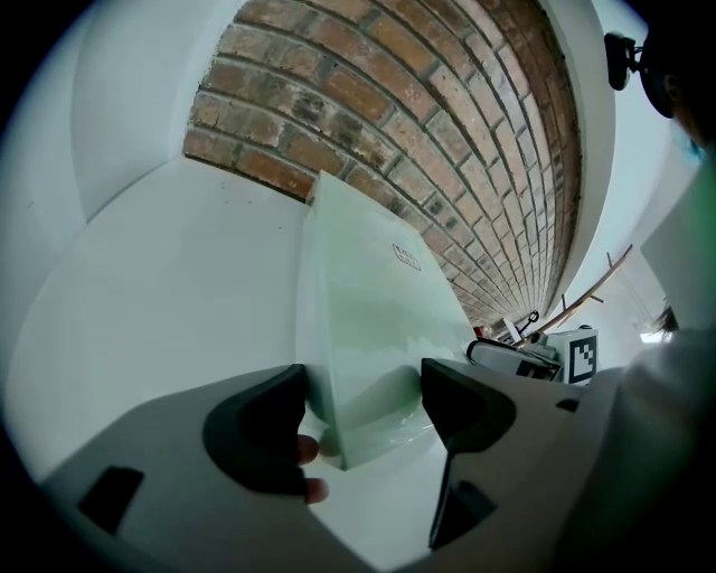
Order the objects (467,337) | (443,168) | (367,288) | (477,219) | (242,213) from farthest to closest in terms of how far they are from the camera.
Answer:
(477,219) → (443,168) → (242,213) → (467,337) → (367,288)

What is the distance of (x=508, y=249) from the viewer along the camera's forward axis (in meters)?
0.531

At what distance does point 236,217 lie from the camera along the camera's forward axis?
0.179 meters

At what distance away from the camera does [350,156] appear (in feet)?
0.813

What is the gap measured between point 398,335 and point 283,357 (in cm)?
9.9

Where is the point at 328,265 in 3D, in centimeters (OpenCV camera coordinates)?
(-1.8, -1.0, 10.0)

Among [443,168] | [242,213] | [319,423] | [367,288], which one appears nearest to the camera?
[319,423]

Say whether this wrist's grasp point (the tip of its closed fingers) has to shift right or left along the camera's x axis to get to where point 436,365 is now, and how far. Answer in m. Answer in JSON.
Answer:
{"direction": "right", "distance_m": 0.031}

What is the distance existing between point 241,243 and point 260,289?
0.063m

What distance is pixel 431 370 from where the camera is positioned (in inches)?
3.06

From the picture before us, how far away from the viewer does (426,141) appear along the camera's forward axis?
0.241 m

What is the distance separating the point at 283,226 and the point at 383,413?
0.240 metres

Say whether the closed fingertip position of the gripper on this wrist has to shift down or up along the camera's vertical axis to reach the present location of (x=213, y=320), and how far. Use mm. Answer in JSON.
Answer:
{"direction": "up", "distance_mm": 23}

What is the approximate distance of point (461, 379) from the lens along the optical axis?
0.058 meters

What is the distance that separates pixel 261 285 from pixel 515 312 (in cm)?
215.1

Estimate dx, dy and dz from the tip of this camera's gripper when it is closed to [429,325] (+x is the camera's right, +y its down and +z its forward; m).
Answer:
(0.046, -0.021, 0.014)

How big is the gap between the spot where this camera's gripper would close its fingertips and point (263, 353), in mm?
88

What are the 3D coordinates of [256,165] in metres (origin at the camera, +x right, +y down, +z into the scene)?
(-0.170, -0.197, 0.223)

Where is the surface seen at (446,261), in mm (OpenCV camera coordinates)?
(288, -72, 517)

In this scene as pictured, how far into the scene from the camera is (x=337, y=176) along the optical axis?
0.891ft

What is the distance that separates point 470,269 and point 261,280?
677 millimetres

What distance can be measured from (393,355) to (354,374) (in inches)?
1.19

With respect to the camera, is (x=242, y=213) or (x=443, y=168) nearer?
(x=242, y=213)

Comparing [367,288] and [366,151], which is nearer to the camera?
[367,288]

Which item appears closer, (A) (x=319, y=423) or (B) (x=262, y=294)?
(A) (x=319, y=423)

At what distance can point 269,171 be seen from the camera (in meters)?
0.238

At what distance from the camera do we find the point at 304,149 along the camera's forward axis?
0.225m
